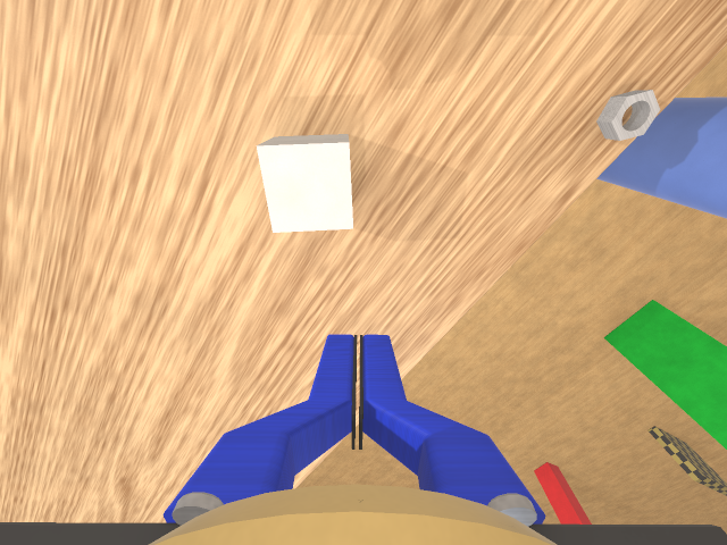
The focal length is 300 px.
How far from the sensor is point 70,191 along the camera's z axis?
8.13 inches

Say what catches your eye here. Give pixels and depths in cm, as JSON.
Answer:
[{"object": "cube", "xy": [307, 182], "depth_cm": 16.6}, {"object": "nut", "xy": [636, 119], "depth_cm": 19.8}]

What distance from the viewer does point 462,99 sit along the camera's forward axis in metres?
0.192

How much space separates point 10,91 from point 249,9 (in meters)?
0.150

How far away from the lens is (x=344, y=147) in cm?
15.8

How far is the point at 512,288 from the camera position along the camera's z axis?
3.533ft

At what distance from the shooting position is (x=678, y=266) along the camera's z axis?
1.068m

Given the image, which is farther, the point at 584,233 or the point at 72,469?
the point at 584,233

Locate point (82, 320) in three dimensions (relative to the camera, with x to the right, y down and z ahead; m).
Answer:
(-0.240, 0.041, 0.258)

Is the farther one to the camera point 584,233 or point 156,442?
point 584,233

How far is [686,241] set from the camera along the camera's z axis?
102.0cm

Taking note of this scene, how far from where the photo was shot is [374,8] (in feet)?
0.551

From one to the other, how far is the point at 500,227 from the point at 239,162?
0.648ft

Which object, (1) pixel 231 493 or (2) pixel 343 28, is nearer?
(1) pixel 231 493

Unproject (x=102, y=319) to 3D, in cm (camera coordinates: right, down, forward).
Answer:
(-22.3, 4.0, 25.9)

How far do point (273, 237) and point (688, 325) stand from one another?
55.38 inches

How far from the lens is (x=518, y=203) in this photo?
8.99 inches

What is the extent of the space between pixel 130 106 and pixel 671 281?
156.3 cm
